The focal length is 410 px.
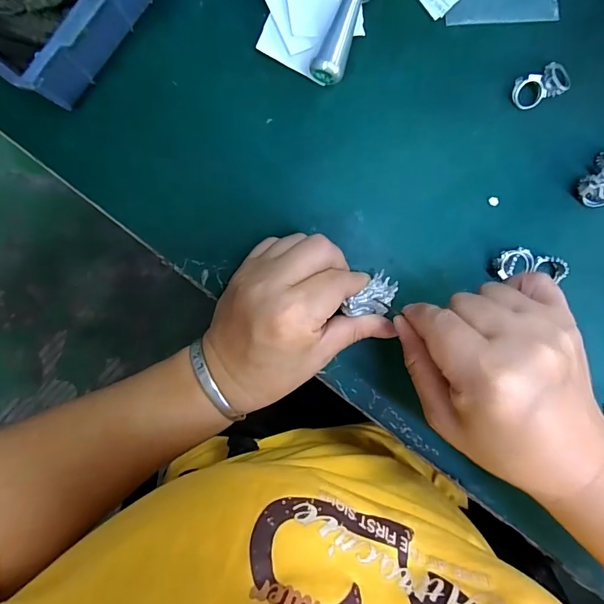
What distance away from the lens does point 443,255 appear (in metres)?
0.279

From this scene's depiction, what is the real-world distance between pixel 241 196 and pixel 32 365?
0.972 meters

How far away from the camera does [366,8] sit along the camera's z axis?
0.255m

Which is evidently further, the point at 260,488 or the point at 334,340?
the point at 334,340

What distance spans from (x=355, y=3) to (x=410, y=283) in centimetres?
18.3

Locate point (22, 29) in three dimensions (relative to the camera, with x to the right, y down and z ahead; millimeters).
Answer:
(-154, -151, 219)

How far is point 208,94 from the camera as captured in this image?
10.18 inches

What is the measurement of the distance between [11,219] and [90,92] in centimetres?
85.8

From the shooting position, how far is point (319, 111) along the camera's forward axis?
26.1 centimetres

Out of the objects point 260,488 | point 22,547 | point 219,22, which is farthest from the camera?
point 219,22

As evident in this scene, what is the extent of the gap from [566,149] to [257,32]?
0.228 metres

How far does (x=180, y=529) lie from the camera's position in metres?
0.170

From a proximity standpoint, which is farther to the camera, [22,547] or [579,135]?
[579,135]

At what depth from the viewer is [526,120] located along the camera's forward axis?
0.269 metres

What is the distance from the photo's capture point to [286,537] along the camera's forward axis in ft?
0.591

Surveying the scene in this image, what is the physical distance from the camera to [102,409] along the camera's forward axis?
24.1 cm

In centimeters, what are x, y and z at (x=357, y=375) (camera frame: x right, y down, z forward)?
(3.9, 5.0, 28.6)

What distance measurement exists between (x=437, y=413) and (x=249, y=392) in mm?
101

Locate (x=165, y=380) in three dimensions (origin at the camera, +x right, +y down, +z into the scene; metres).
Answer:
(-0.079, 0.044, 0.246)

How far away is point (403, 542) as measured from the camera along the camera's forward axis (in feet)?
0.678

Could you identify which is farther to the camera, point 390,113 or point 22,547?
point 390,113

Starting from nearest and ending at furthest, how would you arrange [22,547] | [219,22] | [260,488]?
[260,488] → [22,547] → [219,22]
